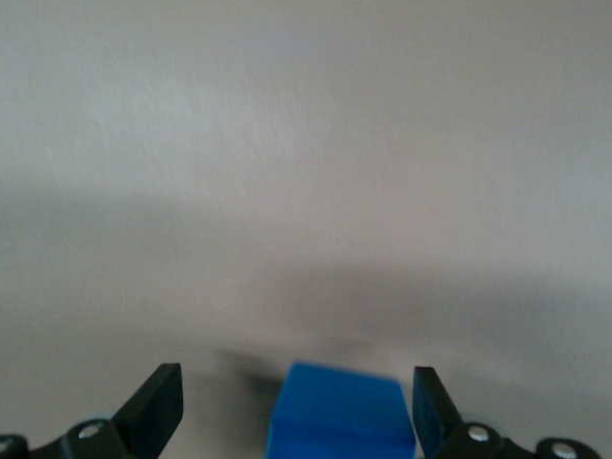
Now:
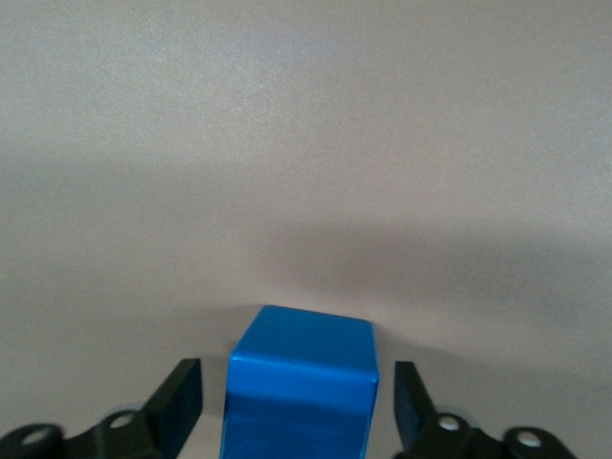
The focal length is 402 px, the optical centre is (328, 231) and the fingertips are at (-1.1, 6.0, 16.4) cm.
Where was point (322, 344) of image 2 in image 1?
[355, 405]
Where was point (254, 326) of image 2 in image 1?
[289, 384]
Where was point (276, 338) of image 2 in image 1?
[310, 398]
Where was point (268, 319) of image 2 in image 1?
[300, 379]
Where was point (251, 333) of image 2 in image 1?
[287, 392]
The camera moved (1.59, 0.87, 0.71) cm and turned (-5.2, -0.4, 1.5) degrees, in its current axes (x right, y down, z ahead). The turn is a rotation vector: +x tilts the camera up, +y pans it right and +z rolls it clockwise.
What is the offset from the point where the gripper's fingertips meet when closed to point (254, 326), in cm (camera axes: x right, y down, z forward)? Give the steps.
In image 1: (289, 384)
Lens distortion: small
Without the rotation = (289, 384) rotated by (5.2, 0.4, -1.5) degrees = (296, 344)
Shift in x = 296 - 254 = 42 px
Pixels from centre = 296 - 328 = -32 px
Depth = (focal length × move right - pixels from centre × move ahead) / shift = (402 × 1.59 - (-32) × 0.71) / 42 = (639.18 - (-22.72)) / 42 = 661.9 / 42 = 15.8 cm
Right of the camera = (x - centre x) × depth / focal length = (254 - 328) × 15.8 / 402 = -2.9 cm
Down from the camera = (y - centre y) × depth / focal length = (326 - 231) × 15.8 / 402 = 3.7 cm
Offset = (right, down, depth) - fingertips = (-2.9, 3.7, 15.8) - (-1.1, 6.0, 16.4) = (-1.8, -2.3, -0.6) cm
Would closing now pinch that exact spot? no
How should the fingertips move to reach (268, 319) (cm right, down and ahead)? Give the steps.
In image 1: (300, 379)
Lens distortion: small
Without the rotation = (300, 379) rotated by (5.2, 0.4, -1.5) degrees = (307, 339)
Shift in x = 307 - 268 = 39 px
Pixels from centre = 307 - 328 = -21 px
Depth = (focal length × move right - pixels from centre × move ahead) / shift = (402 × 1.59 - (-21) × 0.71) / 39 = (639.18 - (-14.91)) / 39 = 654.09 / 39 = 16.8 cm
Right of the camera = (x - centre x) × depth / focal length = (268 - 328) × 16.8 / 402 = -2.5 cm
Down from the camera = (y - centre y) × depth / focal length = (319 - 231) × 16.8 / 402 = 3.7 cm
Offset = (right, down, depth) - fingertips = (-2.5, 3.7, 16.8) - (-1.1, 6.0, 16.4) = (-1.4, -2.3, 0.4) cm
Would closing now pinch that exact spot? no
